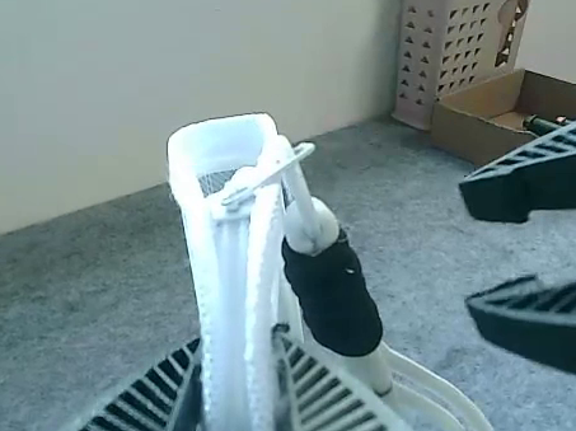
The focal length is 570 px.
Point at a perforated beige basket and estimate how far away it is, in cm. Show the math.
Location: (462, 28)
Opposite edges: (399, 41), (516, 51)
Size in the image = √((516 - 399)² + (51 - 41)²) = 117 px
Real size ≈ 15.0 cm
Depth = focal length · real size / size in the image = 570 · 15.0 / 117 = 73.1 cm
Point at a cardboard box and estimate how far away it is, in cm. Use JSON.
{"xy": [476, 120], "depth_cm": 64.4}
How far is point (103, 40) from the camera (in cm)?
53.3
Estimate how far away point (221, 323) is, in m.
0.13
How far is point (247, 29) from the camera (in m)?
0.61
